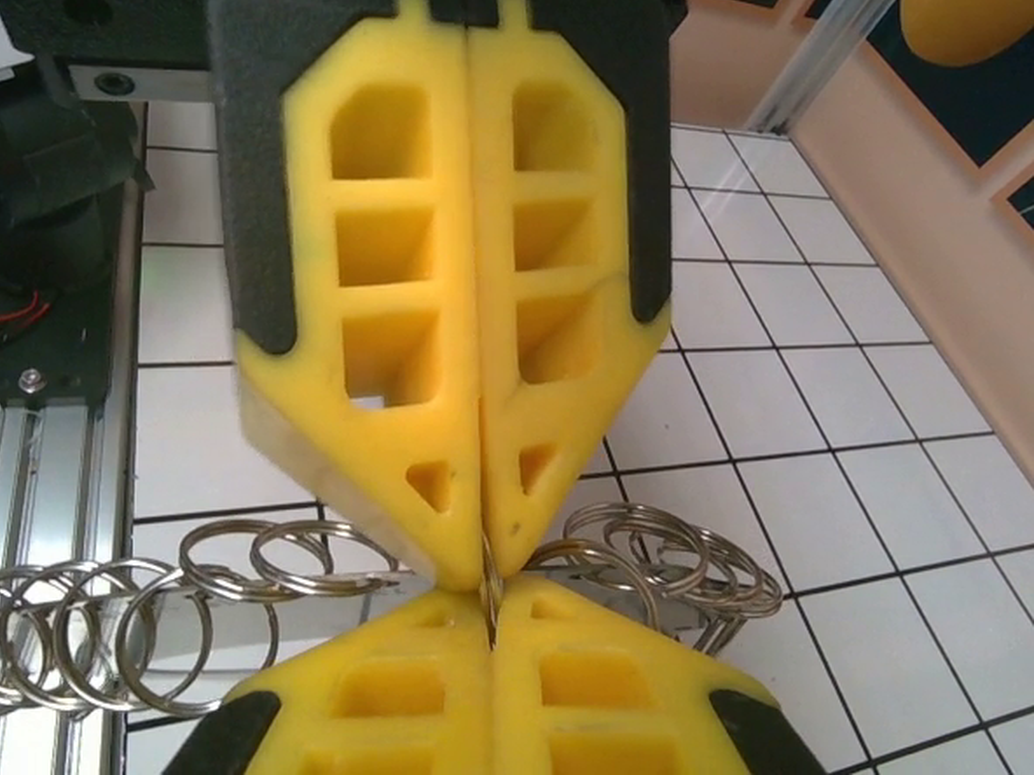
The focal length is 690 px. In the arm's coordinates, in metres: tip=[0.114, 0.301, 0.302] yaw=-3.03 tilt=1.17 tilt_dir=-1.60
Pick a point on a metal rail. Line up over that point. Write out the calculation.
Metal rail: at (21, 463)
Spot straight below the gripper: (489, 617)
Error right in the image ~ -0.166 m
Error up in the image ~ 0.156 m
Image right, in the arm's axes = (cos(yaw), sin(yaw)) = (cos(-3.03), sin(-3.03)) = (-0.994, -0.111)
Image up, in the arm's axes = (-sin(yaw), cos(yaw)) = (0.111, -0.994)
Move = error right * image right + error up * image up = -0.166 * (-0.994, -0.111) + 0.156 * (0.111, -0.994) = (0.182, -0.137) m
Target = tip + move = (0.114, 0.301) + (0.182, -0.137) = (0.296, 0.164) m
Distance to move = sqrt(0.182**2 + (-0.137)**2) = 0.228 m
Already lined up (within 0.02 m)? 0.228 >= 0.02, so no
